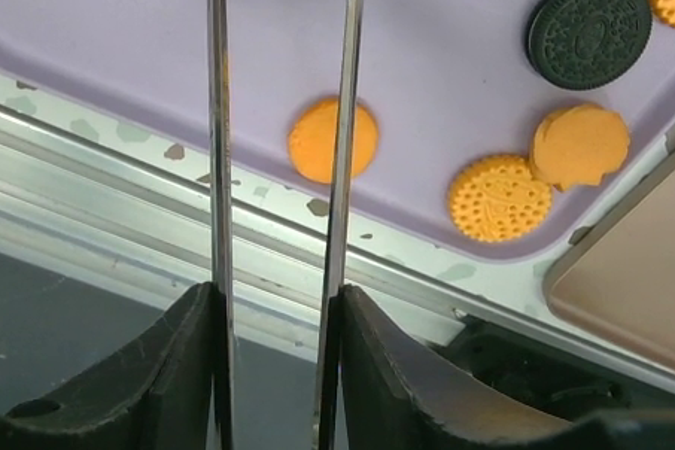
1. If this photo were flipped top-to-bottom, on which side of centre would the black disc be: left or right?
Right.
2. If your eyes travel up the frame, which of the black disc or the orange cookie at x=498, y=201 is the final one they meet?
The black disc.
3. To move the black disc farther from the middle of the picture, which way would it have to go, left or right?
Right.
